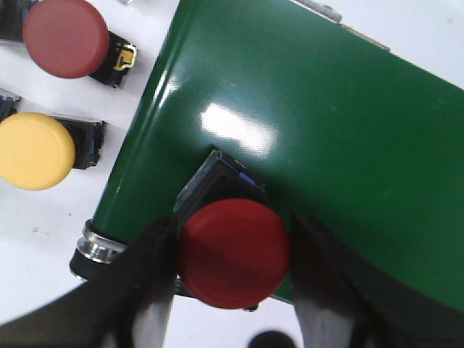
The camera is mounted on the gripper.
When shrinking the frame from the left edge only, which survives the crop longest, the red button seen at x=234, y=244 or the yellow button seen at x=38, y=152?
the red button
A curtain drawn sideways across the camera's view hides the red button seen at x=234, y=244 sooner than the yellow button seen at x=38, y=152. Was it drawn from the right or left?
right
